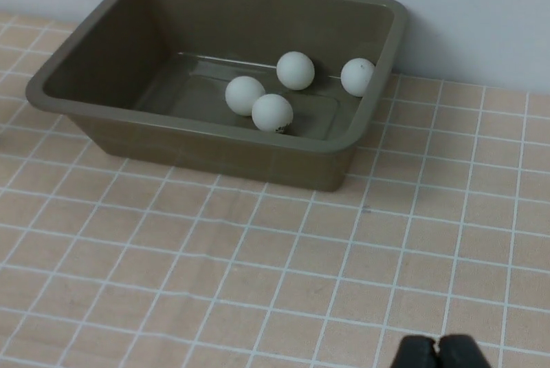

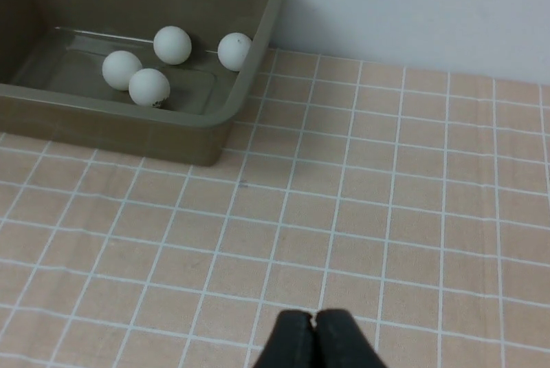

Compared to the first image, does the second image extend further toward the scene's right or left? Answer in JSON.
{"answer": "right"}
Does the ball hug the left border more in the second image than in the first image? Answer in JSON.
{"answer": "yes"}
